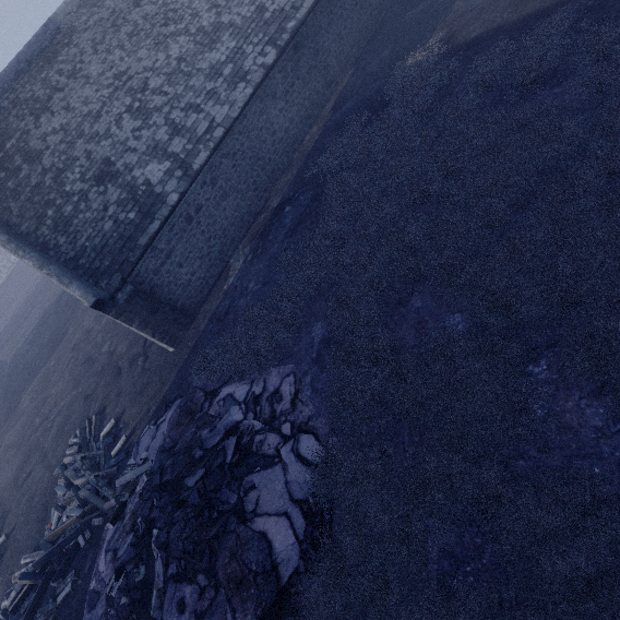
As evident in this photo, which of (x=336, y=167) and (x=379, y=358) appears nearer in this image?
(x=379, y=358)

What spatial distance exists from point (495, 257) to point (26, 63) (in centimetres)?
1832

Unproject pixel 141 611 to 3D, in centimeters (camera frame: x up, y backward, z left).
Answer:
(-621, -697, 347)

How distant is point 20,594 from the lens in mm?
9937

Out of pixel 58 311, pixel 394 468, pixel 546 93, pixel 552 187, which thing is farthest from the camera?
pixel 58 311

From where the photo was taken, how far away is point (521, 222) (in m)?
6.41

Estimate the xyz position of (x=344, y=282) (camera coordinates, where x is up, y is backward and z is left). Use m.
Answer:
(0.64, -8.15, -0.79)

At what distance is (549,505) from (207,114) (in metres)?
14.5

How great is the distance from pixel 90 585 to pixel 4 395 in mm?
25549

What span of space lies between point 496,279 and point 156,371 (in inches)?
456

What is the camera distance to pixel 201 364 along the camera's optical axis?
419 inches

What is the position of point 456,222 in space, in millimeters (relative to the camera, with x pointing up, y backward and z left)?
(1768, -7198, -2956)

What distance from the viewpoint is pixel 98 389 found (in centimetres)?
1554

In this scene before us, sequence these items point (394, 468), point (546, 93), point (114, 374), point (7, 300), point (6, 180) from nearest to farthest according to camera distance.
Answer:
point (394, 468)
point (546, 93)
point (6, 180)
point (114, 374)
point (7, 300)

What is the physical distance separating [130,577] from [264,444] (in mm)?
3981

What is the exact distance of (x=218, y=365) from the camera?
32.0 feet

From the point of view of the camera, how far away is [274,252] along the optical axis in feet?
39.1

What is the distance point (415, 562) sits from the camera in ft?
16.0

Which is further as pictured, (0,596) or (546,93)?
(0,596)

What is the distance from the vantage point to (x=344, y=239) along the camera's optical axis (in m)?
9.64

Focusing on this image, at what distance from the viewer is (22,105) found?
12974 mm

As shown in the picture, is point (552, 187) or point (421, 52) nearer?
point (552, 187)

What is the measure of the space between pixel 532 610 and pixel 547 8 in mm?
13195
